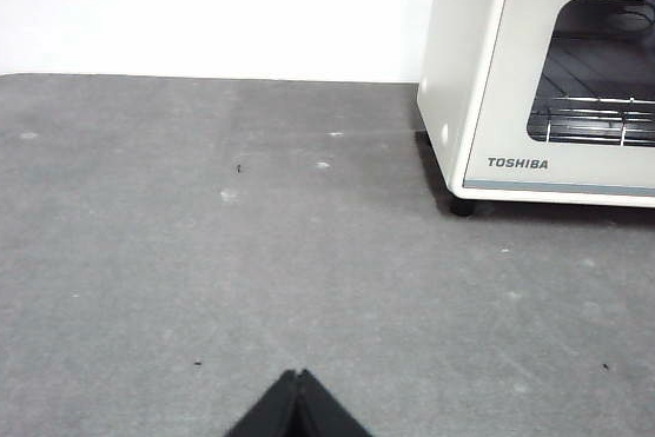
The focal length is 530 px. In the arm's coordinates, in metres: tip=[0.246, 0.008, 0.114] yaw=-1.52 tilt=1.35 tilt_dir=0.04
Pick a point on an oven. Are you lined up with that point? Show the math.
Oven: pixel (546, 97)
Going straight down, the gripper lands: below the image
Offset right in the image ≈ 0.155 m
Offset up in the image ≈ 0.260 m
Image right, in the arm's axes = (cos(yaw), sin(yaw)) = (cos(-1.52), sin(-1.52)) = (0.051, -0.999)
Image up, in the arm's axes = (-sin(yaw), cos(yaw)) = (0.999, 0.051)
Move = offset right × image right + offset up × image up = 0.155 × (0.051, -0.999) + 0.260 × (0.999, 0.051) = (0.268, -0.142) m
New position = tip + move = (0.246, 0.008) + (0.268, -0.142) = (0.514, -0.134) m
Distance to move = √(0.268² + (-0.142)²) = 0.303 m
Lined up (within 0.02 m)? 0.303 ≥ 0.02, so no
